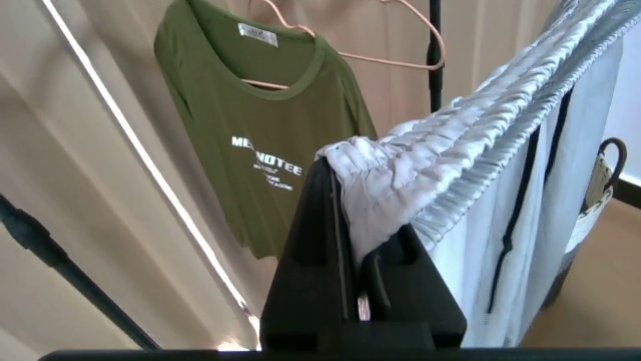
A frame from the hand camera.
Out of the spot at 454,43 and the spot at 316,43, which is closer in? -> The spot at 316,43
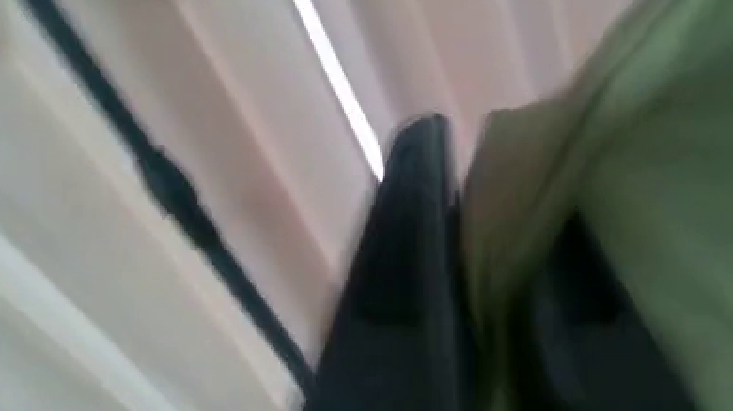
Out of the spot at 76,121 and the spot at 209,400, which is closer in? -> The spot at 76,121
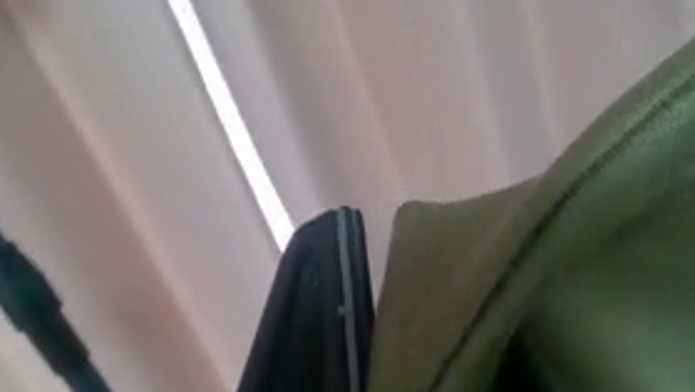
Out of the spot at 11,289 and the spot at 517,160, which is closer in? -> The spot at 11,289
